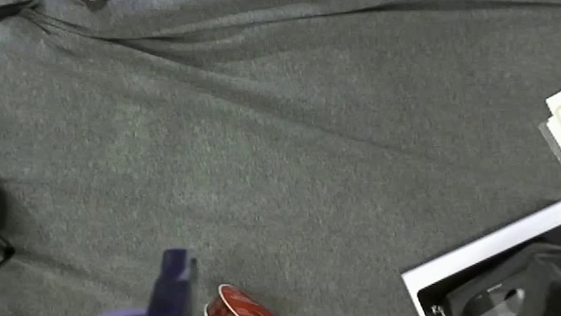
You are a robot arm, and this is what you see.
Q1. What's the depth of the spot at <401, 296> in this frame?
A1. approximately 66.4 cm

Q2. Estimate depth: the spot at <434, 54>.
A2. approximately 64.2 cm

Q3. distance from camera to the spot at <250, 0>?
A3. approximately 61.8 cm

Q4. The spot at <247, 135> — depth?
A4. approximately 63.1 cm

Q5. What's the depth of the spot at <324, 155> in this frame?
A5. approximately 64.1 cm

Q6. From the camera, how far is the spot at <262, 3>?
A6. approximately 62.0 cm

